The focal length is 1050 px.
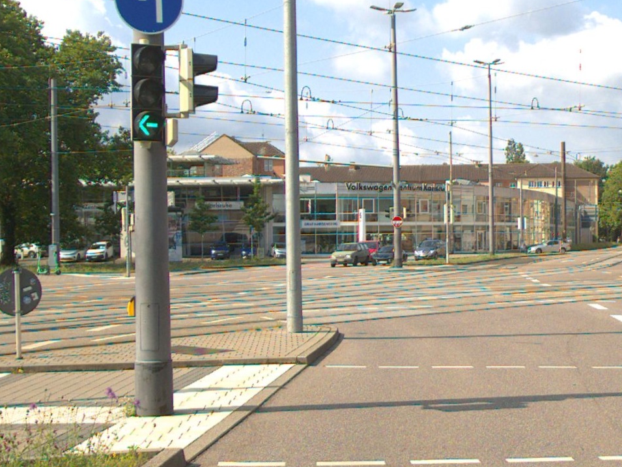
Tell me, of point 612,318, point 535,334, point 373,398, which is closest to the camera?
point 373,398

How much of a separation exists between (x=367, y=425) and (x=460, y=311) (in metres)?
14.1

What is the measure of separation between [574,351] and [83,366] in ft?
22.9

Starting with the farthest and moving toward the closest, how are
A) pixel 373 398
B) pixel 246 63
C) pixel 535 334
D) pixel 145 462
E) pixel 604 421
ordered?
1. pixel 246 63
2. pixel 535 334
3. pixel 373 398
4. pixel 604 421
5. pixel 145 462

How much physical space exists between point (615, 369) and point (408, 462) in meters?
6.60

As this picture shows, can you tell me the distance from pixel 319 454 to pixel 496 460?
1.32m

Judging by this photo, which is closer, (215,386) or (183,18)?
(183,18)

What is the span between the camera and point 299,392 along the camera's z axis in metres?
10.9

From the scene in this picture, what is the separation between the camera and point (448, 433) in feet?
28.5

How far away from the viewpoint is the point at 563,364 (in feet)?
44.6

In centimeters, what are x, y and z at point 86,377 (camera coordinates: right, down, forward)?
(-265, 164, 1289)

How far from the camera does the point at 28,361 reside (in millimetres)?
13819

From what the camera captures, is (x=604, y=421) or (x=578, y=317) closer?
(x=604, y=421)

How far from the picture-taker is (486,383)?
11664 mm

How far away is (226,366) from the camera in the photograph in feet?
43.8

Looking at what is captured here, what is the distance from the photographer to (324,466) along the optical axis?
24.4 feet

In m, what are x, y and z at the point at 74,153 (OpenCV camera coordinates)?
(-16.50, -5.34, 76.32)

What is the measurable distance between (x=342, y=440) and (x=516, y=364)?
19.1ft

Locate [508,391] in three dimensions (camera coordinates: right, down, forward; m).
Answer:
(2.09, 1.60, 11.02)

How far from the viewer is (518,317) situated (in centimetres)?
2120

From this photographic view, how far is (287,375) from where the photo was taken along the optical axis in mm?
12315

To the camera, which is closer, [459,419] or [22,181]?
[459,419]

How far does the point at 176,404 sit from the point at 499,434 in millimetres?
3308
